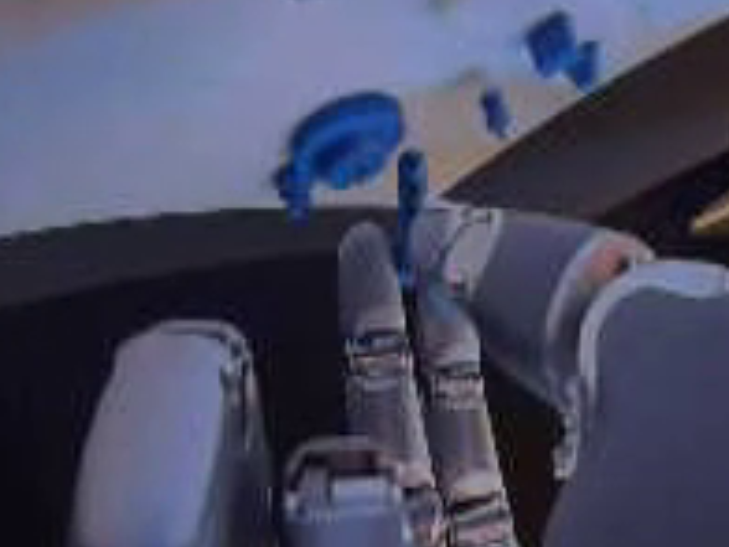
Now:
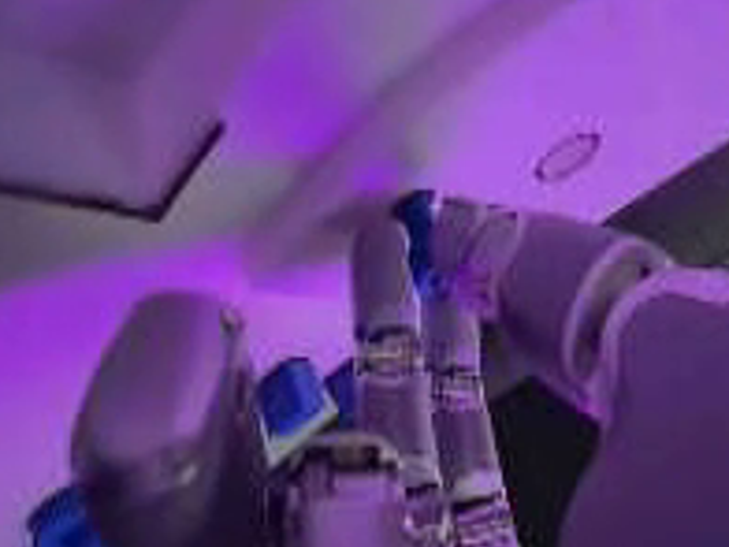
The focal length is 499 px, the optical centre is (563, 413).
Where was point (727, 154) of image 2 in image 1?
out of view
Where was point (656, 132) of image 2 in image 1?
out of view
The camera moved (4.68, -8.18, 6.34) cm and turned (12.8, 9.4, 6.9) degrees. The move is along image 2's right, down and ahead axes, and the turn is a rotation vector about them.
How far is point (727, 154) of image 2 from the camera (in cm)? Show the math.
Same point in image 1: out of view, so can't triangulate
Estimated depth ≈ 25.3 cm
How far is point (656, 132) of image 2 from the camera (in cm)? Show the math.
Same point in image 1: out of view, so can't triangulate
Estimated depth ≈ 17.6 cm
